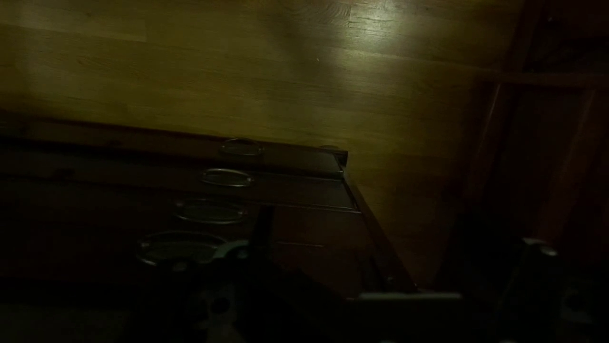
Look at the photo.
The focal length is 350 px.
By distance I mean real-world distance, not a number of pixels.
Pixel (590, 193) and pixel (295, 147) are 652 mm apart.
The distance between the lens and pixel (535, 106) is 922 mm.
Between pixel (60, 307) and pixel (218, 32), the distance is 857 mm.
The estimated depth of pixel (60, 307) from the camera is 294 mm.
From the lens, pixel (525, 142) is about 941 mm away.
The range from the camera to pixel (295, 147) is 921 mm.
